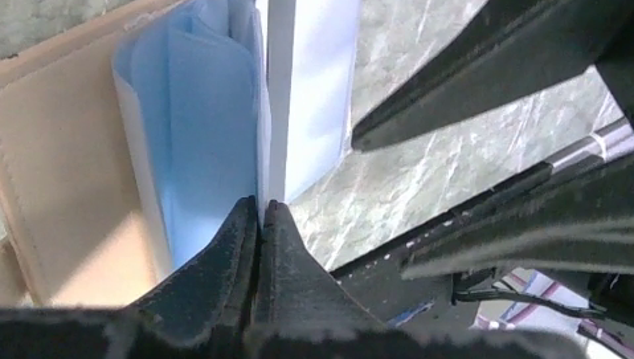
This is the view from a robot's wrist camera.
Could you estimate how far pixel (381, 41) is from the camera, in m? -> 0.259
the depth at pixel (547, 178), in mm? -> 461
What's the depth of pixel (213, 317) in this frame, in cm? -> 7.7
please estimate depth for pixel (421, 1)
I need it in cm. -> 26.5
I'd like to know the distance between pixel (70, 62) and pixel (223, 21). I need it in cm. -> 4.6
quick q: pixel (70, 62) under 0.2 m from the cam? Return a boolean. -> true
